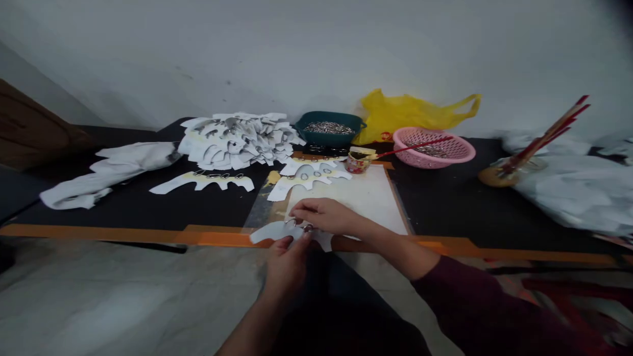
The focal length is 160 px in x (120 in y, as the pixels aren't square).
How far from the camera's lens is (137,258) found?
84.1 centimetres

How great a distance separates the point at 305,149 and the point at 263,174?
19.9 centimetres

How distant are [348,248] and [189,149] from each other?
1.660 ft

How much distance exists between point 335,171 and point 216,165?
329 millimetres

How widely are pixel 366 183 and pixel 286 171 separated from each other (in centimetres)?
22.6

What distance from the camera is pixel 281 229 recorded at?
26.5 centimetres

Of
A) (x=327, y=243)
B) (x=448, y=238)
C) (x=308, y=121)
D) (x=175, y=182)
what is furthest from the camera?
(x=308, y=121)

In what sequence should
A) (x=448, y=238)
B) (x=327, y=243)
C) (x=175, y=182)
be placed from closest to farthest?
(x=327, y=243) → (x=448, y=238) → (x=175, y=182)

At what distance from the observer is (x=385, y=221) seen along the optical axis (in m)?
0.35

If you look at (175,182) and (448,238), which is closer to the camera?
(448,238)

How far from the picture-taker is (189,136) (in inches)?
17.21

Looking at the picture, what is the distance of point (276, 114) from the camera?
1.783 feet

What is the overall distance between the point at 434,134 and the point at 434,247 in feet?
1.63

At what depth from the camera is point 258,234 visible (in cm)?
26.4

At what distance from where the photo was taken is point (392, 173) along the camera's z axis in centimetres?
47.6

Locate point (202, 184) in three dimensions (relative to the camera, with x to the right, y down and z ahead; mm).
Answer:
(-285, 20, 403)

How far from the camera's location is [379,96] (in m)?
0.51

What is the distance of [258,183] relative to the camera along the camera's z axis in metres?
0.42

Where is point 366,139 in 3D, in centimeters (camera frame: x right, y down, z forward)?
(17.8, -18.1, 55.8)

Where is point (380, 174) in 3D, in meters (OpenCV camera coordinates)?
(0.190, -0.016, 0.469)

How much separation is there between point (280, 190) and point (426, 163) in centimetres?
42.9

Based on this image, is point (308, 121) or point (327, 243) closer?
point (327, 243)

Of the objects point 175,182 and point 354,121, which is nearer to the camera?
point 175,182
